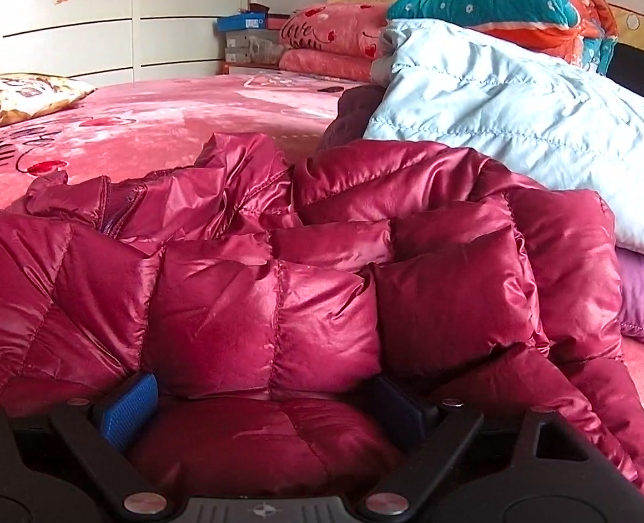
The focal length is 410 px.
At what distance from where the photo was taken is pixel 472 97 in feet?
0.667

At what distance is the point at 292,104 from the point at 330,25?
92.4 cm

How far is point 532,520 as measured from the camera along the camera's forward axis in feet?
0.157

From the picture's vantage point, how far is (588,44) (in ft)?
2.690

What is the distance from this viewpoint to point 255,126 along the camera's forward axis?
0.435 metres

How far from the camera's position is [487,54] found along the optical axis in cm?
20.6

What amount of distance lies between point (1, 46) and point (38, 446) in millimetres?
2166

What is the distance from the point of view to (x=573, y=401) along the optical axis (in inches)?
3.76

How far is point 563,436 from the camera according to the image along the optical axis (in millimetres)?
74

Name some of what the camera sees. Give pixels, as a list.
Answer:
- dark red puffer jacket (235,293)
- folded light blue jacket (541,120)

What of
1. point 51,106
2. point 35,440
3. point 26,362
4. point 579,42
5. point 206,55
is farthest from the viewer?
point 206,55

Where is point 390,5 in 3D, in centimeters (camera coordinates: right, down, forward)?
(25.7, -89.0, 122.0)

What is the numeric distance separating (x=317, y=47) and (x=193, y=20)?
43.73 inches

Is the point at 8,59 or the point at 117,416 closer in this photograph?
the point at 117,416

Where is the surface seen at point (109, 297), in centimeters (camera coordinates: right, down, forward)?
(-6.2, 1.0, 10.9)

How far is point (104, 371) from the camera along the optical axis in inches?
4.04

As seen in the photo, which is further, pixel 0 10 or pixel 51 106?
pixel 0 10

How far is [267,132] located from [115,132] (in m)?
0.167
